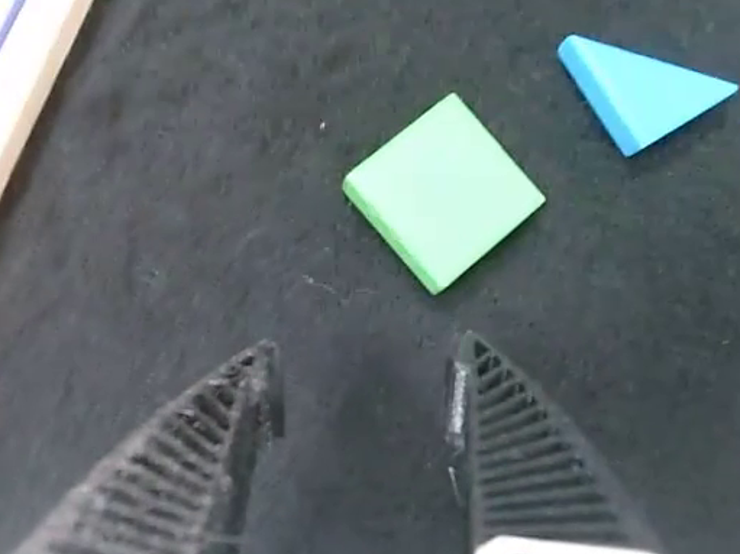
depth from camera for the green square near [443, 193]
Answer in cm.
15.7 cm
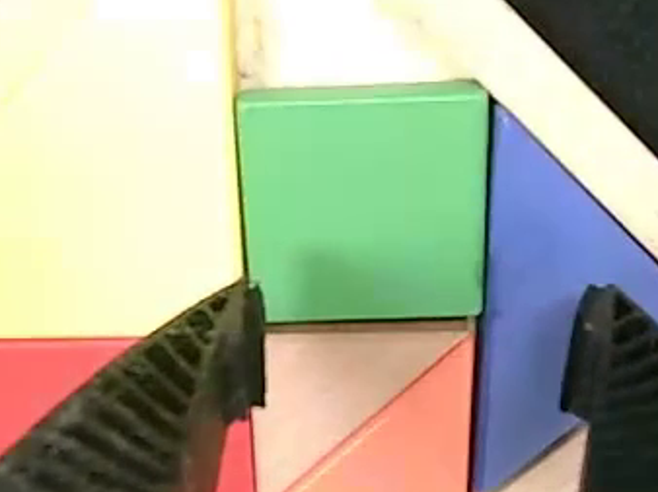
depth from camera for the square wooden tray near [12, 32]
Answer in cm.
12.5 cm
